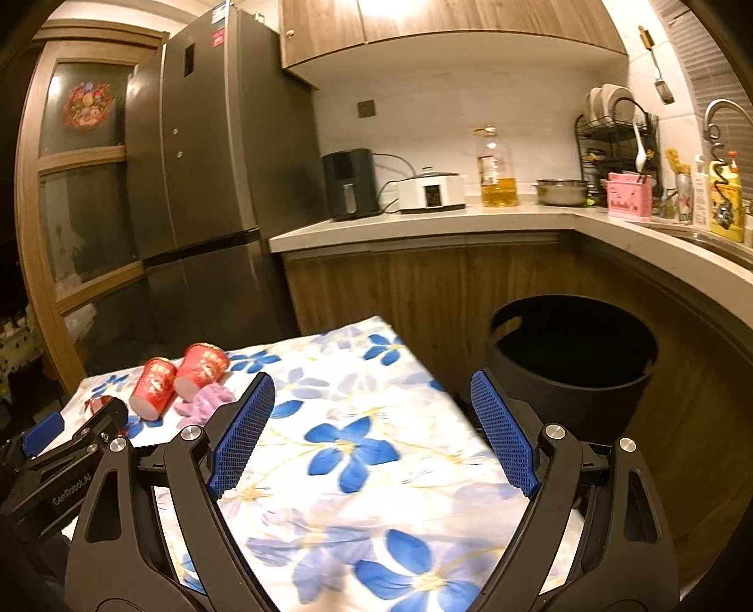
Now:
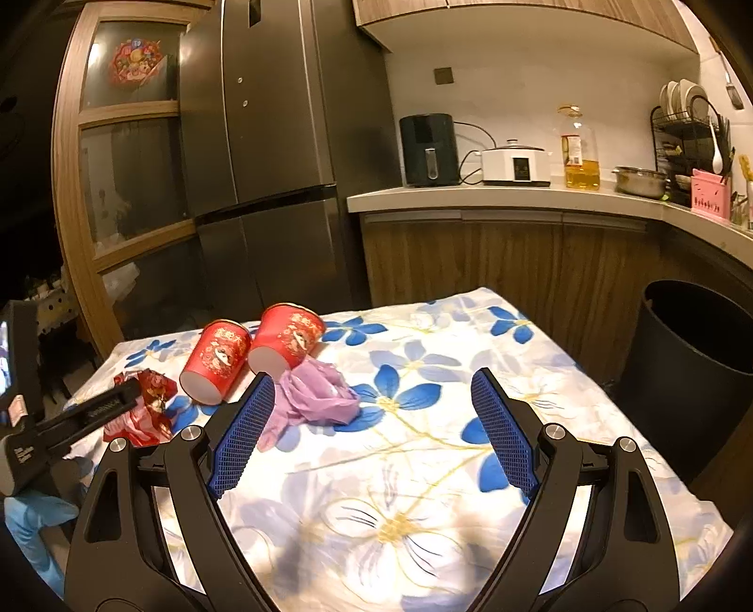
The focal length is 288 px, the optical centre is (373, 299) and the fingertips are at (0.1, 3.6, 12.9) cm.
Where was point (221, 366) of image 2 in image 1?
[156, 391]
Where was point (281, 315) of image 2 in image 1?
[195, 352]
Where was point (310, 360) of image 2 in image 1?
[213, 385]
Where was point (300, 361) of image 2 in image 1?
[204, 387]
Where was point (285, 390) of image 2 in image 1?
[196, 407]
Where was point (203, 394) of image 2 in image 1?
[146, 412]
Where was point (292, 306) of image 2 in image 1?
[205, 345]
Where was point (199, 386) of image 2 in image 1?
[144, 407]
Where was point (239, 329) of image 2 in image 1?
[168, 364]
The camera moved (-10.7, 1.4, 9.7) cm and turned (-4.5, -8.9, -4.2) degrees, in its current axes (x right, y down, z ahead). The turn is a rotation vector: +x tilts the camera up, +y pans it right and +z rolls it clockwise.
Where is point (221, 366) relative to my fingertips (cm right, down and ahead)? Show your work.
Match in image 1: (156, 391)
Lens distortion: too large to triangulate
Estimated depth: about 25.6 cm
Right of the camera: about -15.4 cm
Down from the camera: about 6.7 cm
Offset = (right, down, depth) - fingertips = (-15.4, 6.7, 25.6) - (0.1, 3.6, 12.9) = (-15.5, 3.1, 12.7) cm
Would the fingertips close on that exact spot? no
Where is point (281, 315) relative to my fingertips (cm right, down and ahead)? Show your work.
Match in image 1: (195, 352)
Lens distortion: too large to triangulate
Estimated depth: about 31.4 cm
Right of the camera: about -10.4 cm
Down from the camera: about 1.7 cm
Offset = (right, down, depth) - fingertips = (-10.4, 1.7, 31.4) - (0.1, 3.6, 12.9) = (-10.5, -1.9, 18.5) cm
Would the fingertips close on that exact spot? no
